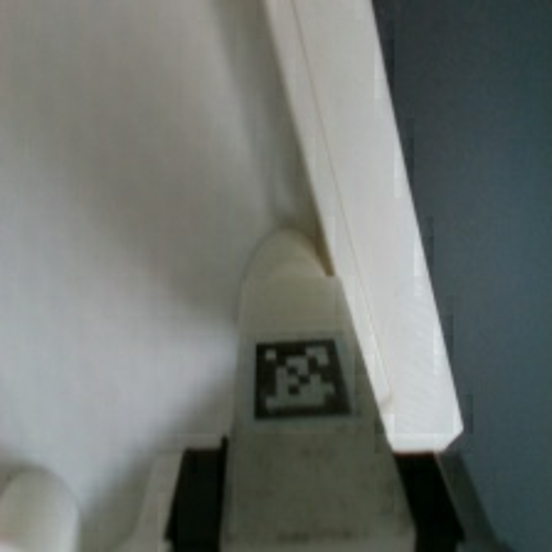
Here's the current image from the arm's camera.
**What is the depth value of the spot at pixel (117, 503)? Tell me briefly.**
16.0 cm or so.

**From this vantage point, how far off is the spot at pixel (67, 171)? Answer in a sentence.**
That's 13.8 cm.

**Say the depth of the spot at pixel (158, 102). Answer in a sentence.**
It's 13.7 cm away.

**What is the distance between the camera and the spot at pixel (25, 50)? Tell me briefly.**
Around 13.1 cm.

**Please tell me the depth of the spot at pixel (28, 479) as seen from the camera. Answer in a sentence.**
It's 15.2 cm away.

